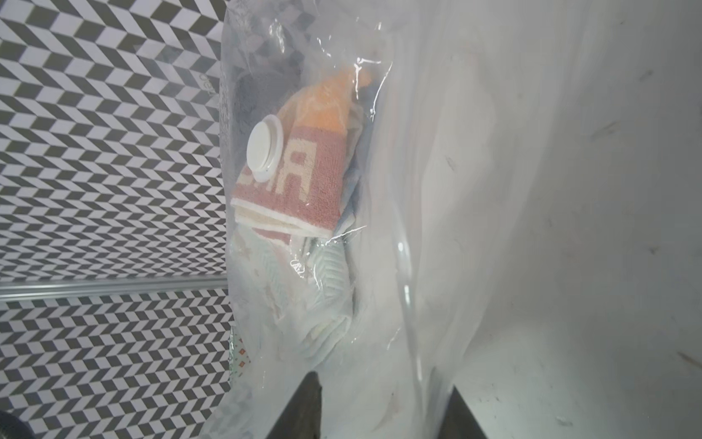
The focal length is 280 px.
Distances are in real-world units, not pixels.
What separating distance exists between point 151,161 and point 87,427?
586 mm

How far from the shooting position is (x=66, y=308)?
653mm

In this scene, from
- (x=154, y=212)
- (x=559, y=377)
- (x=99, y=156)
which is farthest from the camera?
(x=154, y=212)

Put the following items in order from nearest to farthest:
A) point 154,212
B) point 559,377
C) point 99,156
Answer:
point 559,377
point 99,156
point 154,212

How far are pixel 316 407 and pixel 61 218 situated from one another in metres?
0.707

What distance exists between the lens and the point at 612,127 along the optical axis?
9.0cm

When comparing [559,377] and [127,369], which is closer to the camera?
[559,377]

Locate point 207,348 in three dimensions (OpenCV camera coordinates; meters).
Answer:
(-0.407, 0.339, 0.791)

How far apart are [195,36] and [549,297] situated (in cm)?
44.5

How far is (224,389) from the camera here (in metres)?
0.788

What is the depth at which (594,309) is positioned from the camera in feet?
0.305

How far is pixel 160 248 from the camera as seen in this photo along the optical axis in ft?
2.284

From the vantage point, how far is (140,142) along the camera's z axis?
450 mm

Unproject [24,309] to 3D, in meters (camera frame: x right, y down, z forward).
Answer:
(-0.743, 0.191, 0.614)

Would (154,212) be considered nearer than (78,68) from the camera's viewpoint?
No

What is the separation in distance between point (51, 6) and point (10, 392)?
2.351ft

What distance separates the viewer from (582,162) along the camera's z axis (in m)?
0.096

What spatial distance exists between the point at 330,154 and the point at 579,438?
0.161m

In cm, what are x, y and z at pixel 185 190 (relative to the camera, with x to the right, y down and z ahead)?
(-34.0, -5.5, 56.3)

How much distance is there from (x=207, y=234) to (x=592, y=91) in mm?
762

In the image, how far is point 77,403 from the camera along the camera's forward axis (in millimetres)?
614

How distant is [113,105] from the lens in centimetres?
39.2

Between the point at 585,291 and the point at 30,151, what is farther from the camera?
the point at 30,151
